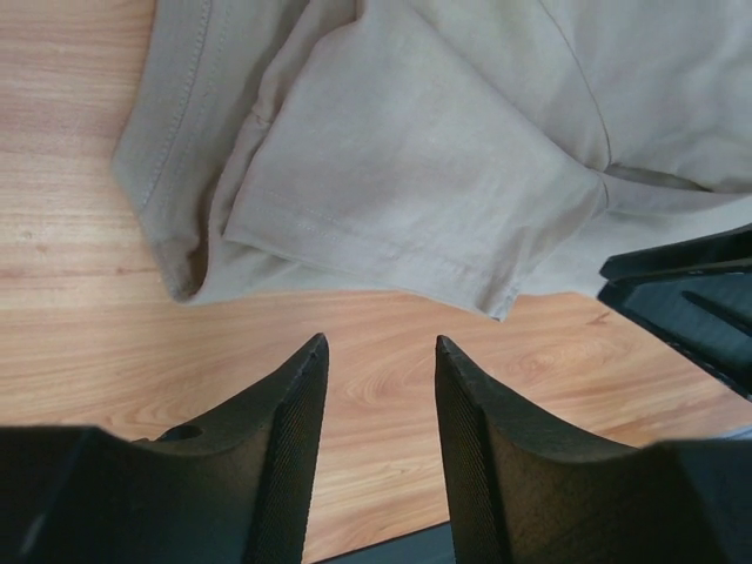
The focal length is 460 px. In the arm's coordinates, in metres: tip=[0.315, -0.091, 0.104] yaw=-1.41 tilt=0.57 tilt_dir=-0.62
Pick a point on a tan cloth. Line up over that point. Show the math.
Tan cloth: pixel (461, 153)
Going straight down, the gripper lands at: (317, 265)
Error right in the image ≈ 0.081 m
Error up in the image ≈ 0.042 m
Image right, in the arm's axes = (cos(yaw), sin(yaw)) = (cos(-1.41), sin(-1.41)) = (0.160, -0.987)
Image up, in the arm's axes = (-sin(yaw), cos(yaw)) = (0.987, 0.160)
Move = error right × image right + error up × image up = 0.081 × (0.160, -0.987) + 0.042 × (0.987, 0.160) = (0.054, -0.073) m
Goal = tip + move = (0.315, -0.091) + (0.054, -0.073) = (0.369, -0.164) m
Distance to move = √(0.054² + (-0.073)²) = 0.091 m
Lined up before moving (within 0.02 m)? 0.091 ≥ 0.02, so no
